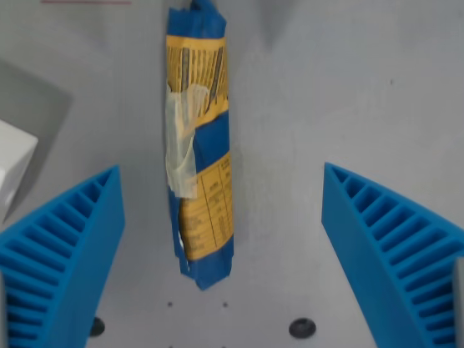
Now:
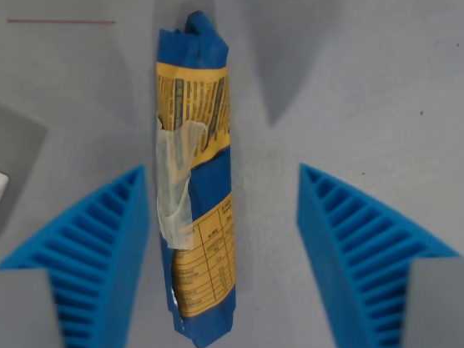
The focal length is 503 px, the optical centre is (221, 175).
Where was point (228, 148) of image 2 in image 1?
[226, 112]
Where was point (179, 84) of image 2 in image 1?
[186, 53]
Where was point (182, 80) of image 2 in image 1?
[188, 49]
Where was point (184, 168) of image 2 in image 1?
[190, 126]
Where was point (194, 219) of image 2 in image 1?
[197, 172]
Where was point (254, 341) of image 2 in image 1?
[250, 290]
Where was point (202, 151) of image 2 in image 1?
[204, 113]
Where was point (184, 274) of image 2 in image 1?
[190, 220]
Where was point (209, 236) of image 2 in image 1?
[211, 188]
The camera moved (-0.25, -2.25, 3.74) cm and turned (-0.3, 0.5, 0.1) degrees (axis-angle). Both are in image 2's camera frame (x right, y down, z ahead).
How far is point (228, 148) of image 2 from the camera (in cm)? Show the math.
In image 1: (226, 112)
Lens distortion: small
Corrected for the turn = (226, 112) rotated by (0.3, -0.5, -0.1) degrees = (221, 109)
Disparity in y = 109 - 148 = -39 px
Pixels from centre = 109 - 175 = -66 px
Depth = (focal length * move down - pixels from centre * move ahead) / disparity = (503 * (-2.25) - (-66) * 3.74) / (-39) = (-1131.75 - (-246.84)) / (-39) = -884.91 / (-39) = 22.7 cm
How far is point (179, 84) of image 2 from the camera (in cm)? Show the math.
In image 1: (186, 53)
Lens distortion: small
Corrected for the turn = (186, 53) rotated by (0.3, -0.5, -0.1) degrees = (181, 50)
Disparity in y = 50 - 84 = -34 px
Pixels from centre = 50 - 175 = -125 px
Depth = (focal length * move down - pixels from centre * move ahead) / disparity = (503 * (-2.25) - (-125) * 3.74) / (-34) = (-1131.75 - (-467.5)) / (-34) = -664.25 / (-34) = 19.5 cm
